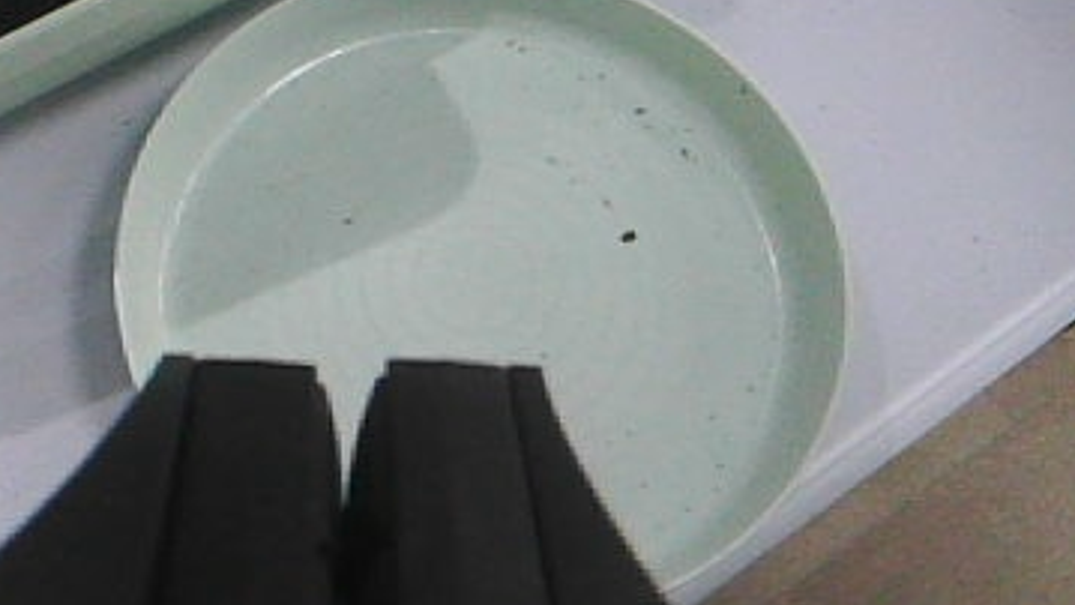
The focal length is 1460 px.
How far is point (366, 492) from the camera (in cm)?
10.2
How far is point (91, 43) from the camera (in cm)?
37.5
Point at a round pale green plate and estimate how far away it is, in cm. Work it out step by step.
Location: (486, 163)
Edge pixels: (170, 101), (839, 365)
Span in pixels = sqrt((839 - 170)**2 + (365 - 101)**2) = 719 px
Real span ~ 18.3 cm
Distance from the camera = focal length * real span / span in pixels = 1460 * 18.3 / 719 = 37.2 cm
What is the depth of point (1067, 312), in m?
0.394
